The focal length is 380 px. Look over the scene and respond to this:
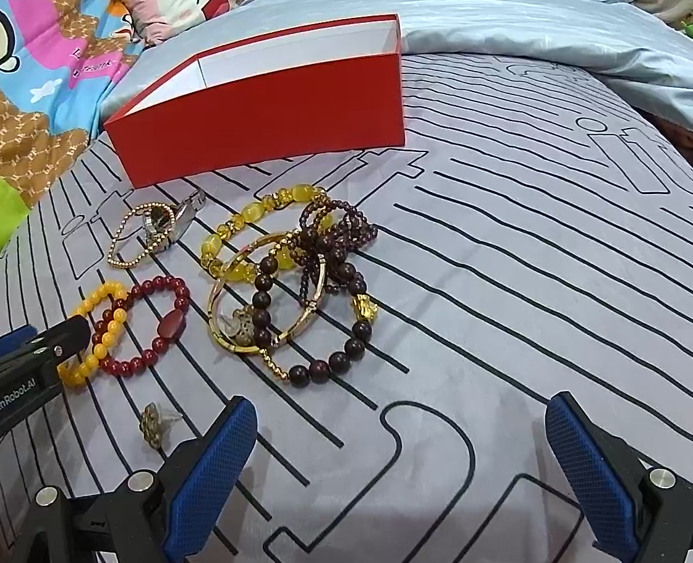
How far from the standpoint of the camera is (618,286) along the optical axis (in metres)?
0.141

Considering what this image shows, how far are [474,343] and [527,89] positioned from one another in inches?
10.86

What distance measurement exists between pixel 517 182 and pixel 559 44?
0.310 m

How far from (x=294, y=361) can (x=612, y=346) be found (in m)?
0.130

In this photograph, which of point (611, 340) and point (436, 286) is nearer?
point (611, 340)

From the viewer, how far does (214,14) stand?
0.878 m

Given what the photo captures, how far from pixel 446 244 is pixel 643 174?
15.4 cm

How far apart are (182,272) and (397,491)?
16.0 centimetres

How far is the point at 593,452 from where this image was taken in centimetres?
7.1

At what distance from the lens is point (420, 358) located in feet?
0.465

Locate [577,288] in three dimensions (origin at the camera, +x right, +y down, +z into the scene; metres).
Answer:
(0.100, 0.002, 0.145)

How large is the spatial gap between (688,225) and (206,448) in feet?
0.830

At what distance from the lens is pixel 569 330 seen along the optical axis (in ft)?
0.440

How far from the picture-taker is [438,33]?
36.8 centimetres

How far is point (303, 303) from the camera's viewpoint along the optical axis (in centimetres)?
17.0

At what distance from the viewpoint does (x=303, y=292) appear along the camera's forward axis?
0.174m

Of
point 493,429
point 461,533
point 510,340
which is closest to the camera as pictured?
point 461,533

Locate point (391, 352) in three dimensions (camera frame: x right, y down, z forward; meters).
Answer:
(0.017, 0.028, 0.146)

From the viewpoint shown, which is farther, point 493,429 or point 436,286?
point 436,286

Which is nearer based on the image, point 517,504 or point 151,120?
point 517,504

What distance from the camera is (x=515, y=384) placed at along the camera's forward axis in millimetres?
125

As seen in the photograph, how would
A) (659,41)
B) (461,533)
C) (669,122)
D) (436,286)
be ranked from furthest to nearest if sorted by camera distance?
(659,41), (669,122), (436,286), (461,533)

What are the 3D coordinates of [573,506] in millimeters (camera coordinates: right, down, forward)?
(71, 73, 92)
